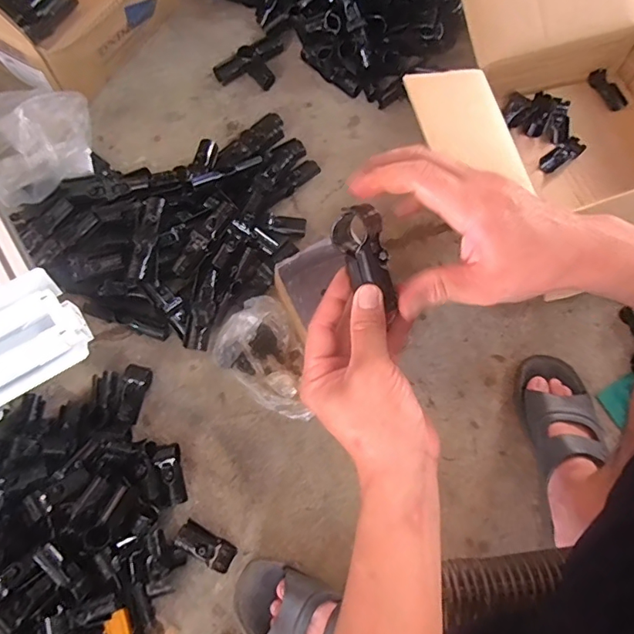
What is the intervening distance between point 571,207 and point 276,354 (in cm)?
51.3

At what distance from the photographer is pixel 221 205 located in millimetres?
727

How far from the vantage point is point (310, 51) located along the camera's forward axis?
2.849ft

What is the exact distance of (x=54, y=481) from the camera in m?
0.63

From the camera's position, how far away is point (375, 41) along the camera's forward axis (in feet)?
2.84

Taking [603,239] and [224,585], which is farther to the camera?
[224,585]

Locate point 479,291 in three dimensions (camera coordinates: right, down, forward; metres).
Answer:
(0.109, -0.017, 0.323)

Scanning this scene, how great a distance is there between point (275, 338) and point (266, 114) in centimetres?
42.8

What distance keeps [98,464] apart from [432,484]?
1.649 ft

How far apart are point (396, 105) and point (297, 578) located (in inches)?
30.79

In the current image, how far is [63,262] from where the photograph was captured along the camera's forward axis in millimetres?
737

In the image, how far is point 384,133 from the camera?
2.791 ft

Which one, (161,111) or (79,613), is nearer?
(79,613)

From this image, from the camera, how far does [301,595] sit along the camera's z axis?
625 millimetres

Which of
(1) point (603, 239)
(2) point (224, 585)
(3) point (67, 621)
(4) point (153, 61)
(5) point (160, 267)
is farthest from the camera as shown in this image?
(4) point (153, 61)

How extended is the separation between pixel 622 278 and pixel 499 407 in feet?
1.50

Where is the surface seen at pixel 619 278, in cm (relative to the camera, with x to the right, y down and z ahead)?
(20.1, -2.6, 31.9)

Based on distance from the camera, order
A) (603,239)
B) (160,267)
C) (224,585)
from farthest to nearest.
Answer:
(160,267) > (224,585) > (603,239)

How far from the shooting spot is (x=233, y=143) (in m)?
0.83

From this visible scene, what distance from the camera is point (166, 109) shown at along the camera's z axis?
881 millimetres

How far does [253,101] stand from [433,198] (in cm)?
69.0

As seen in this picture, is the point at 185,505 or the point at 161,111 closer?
the point at 185,505

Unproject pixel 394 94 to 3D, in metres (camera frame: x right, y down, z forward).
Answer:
(0.138, -0.397, 0.856)
